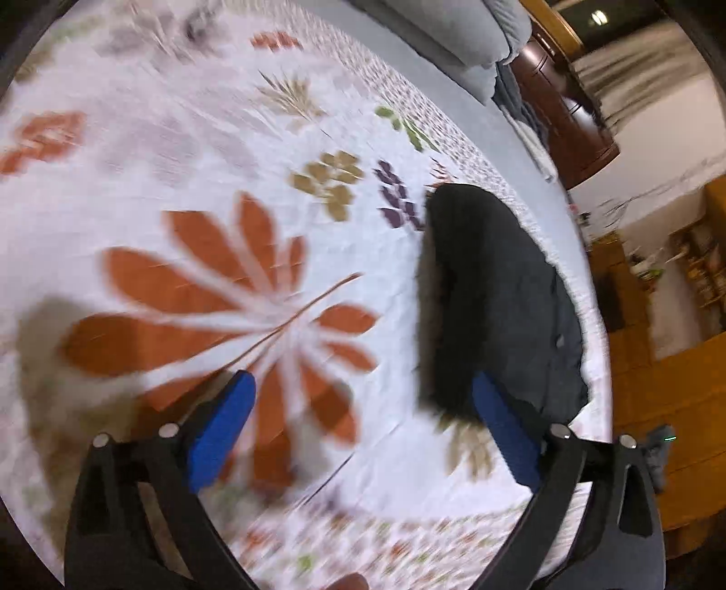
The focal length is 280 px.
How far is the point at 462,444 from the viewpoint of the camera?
19.5cm

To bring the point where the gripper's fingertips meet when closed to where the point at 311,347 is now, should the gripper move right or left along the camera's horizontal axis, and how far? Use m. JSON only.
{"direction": "left", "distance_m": 0.028}

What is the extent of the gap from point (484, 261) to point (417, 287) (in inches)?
2.39

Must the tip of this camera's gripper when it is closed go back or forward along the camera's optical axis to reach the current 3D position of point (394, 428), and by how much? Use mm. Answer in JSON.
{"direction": "forward", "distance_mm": 32}

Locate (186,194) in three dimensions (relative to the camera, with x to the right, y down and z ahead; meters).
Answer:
(-0.098, -0.057, 0.123)

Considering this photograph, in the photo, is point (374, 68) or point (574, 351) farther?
point (374, 68)

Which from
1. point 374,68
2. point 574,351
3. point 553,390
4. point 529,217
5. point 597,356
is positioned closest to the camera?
point 553,390

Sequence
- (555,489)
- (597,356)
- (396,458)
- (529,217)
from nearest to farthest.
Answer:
(555,489), (396,458), (529,217), (597,356)

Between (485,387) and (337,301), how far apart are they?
9.8cm

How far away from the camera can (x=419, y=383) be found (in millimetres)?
188

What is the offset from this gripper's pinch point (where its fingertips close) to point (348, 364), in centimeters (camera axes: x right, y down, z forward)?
(-0.9, 0.4, 2.8)

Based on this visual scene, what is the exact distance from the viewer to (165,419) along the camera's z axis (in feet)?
0.288

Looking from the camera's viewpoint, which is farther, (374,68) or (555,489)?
(374,68)

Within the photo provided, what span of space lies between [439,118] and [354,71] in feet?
0.666

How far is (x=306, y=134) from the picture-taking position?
0.679 feet

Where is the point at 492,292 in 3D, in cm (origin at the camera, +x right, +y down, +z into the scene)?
(9.7, -0.4, 19.6)

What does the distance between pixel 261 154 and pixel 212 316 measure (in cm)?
12.0

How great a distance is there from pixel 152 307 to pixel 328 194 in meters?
0.144

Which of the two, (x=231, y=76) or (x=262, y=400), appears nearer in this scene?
(x=262, y=400)

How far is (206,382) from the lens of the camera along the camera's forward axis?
0.345ft

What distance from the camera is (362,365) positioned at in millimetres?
164

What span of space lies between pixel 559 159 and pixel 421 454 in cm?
198.0

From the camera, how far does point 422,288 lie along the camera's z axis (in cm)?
22.8

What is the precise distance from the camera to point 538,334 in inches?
8.60

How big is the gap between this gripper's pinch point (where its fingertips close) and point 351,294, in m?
0.061

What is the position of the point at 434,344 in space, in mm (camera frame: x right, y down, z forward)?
(55, 37, 212)

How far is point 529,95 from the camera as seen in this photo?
1099mm
